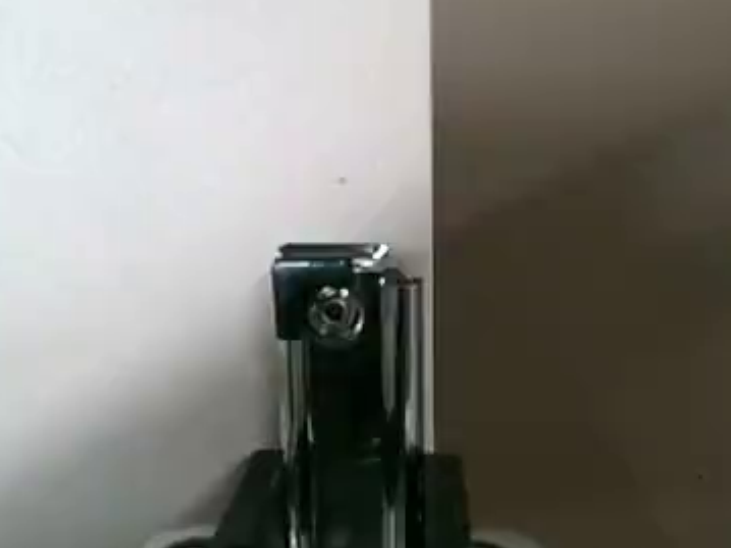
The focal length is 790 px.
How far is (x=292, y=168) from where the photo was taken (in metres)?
0.173

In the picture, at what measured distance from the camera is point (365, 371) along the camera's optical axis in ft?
0.531

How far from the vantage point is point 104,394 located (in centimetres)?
19.8

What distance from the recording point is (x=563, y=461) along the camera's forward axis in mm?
527

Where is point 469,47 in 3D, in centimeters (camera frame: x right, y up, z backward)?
(6.5, 14.1, -48.5)

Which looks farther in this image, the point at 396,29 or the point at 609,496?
the point at 609,496

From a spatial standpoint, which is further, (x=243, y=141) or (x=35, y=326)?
(x=35, y=326)

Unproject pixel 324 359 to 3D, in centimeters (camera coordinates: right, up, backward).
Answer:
(-0.8, -1.7, -16.3)

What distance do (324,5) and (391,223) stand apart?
4.6 cm

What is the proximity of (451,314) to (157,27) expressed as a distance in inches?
14.32

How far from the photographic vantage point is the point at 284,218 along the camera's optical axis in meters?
0.172

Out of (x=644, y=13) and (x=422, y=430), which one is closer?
(x=422, y=430)

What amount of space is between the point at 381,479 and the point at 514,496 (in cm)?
40.2

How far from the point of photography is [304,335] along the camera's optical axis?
0.527ft

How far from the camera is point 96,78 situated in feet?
0.617

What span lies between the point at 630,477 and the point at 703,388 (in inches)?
3.03

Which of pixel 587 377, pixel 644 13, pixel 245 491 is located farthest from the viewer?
pixel 587 377

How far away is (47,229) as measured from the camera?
200 mm

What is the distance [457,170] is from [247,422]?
341mm

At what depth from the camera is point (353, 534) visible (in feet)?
0.554

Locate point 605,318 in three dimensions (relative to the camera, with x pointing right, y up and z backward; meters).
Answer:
(0.155, -0.029, -0.505)

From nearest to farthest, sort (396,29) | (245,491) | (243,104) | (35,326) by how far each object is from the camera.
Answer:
(245,491), (396,29), (243,104), (35,326)

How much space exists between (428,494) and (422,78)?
0.083 m
